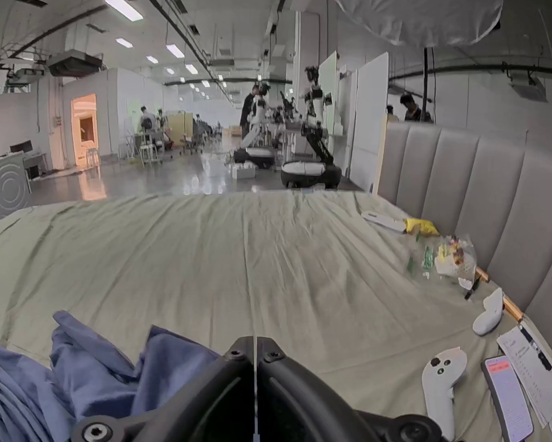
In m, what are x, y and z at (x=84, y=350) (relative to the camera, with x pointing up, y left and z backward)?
(-0.161, 0.244, -0.187)

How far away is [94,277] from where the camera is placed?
34.9 cm

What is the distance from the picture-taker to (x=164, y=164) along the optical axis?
463.6cm

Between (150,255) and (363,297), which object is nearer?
(363,297)

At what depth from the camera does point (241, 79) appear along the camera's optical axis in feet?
20.456

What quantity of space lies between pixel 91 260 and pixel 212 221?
0.341 m

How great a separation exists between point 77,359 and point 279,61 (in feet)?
26.264

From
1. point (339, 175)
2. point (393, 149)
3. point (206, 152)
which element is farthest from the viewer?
point (206, 152)

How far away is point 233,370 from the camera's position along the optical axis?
73 millimetres

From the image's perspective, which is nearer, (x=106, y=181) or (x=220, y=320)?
(x=220, y=320)

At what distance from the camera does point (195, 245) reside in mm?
498

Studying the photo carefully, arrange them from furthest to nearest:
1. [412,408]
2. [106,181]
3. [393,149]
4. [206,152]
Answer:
1. [206,152]
2. [106,181]
3. [393,149]
4. [412,408]

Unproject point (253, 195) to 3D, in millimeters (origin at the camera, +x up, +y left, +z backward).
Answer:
(101, 88, -882)

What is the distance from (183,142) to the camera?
6062mm

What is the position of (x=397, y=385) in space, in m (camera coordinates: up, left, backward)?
(-0.201, -0.159, -0.210)

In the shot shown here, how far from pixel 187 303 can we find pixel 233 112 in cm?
710.3

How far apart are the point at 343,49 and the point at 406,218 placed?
7192 mm

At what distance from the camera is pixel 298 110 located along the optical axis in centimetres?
238.9

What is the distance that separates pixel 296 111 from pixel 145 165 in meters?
3.870

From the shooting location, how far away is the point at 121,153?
18.169ft

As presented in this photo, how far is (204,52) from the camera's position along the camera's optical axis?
5.948 meters

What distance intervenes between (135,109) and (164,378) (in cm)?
797.9

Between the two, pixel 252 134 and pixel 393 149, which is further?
pixel 252 134
